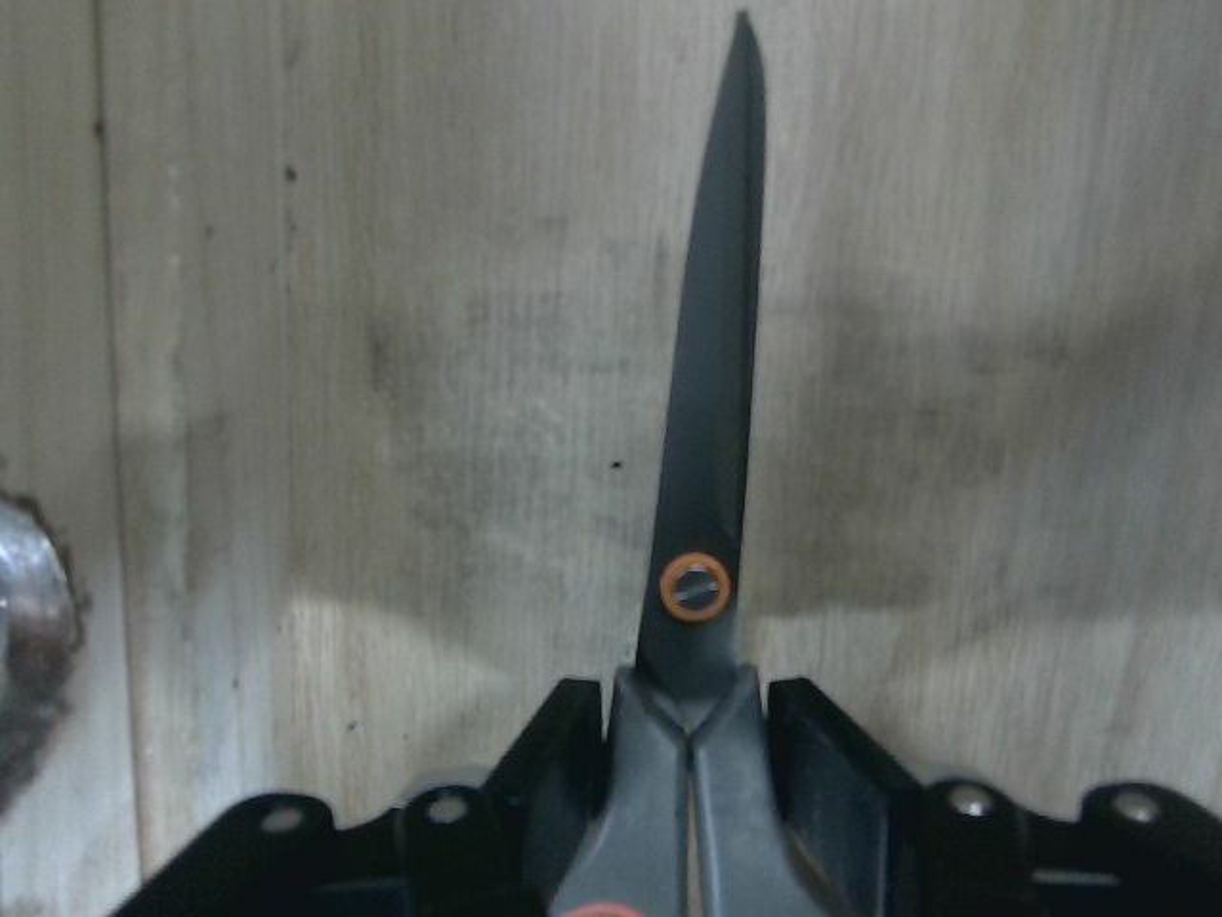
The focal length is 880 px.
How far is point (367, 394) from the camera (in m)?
0.158
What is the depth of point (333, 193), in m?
0.152
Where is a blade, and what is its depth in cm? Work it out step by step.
Location: (684, 658)
Endpoints: (682, 718), (721, 85)
Apparent size = √((721 − 682)² + (718 − 85)²) = 634 px
Real size ≈ 10.3 cm
Depth = focal length × real size ÷ apparent size = 880 × 10.3 ÷ 634 = 14.3 cm
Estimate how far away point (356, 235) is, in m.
0.153
